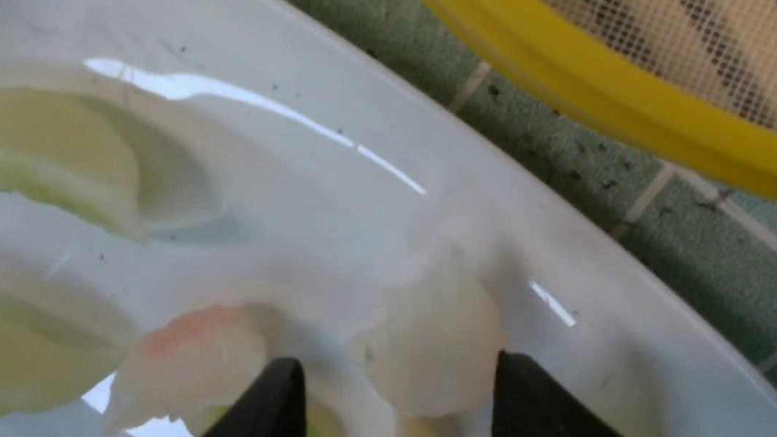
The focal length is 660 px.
Give me the width of the pale dumpling, please.
Answer: 3.7cm
Please tell me the depth of the plate as seen from the camera.
Answer: 16.0cm
How long would a straight line from the plate at column 332, row 201 to the pale dumpling at column 433, row 354 be?
Answer: 4.5cm
